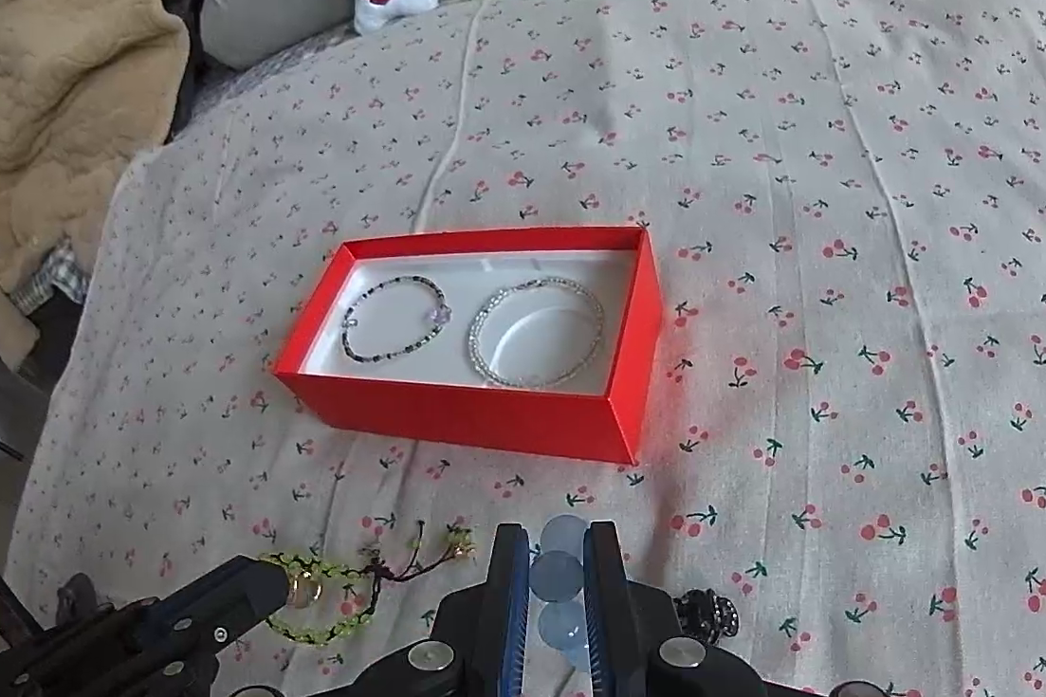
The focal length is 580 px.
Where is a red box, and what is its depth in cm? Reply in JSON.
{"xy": [536, 422], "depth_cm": 24.5}
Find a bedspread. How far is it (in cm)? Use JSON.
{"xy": [989, 434], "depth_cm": 20.4}
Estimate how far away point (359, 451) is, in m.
0.304
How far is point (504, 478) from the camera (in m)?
0.271
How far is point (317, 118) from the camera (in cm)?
48.7
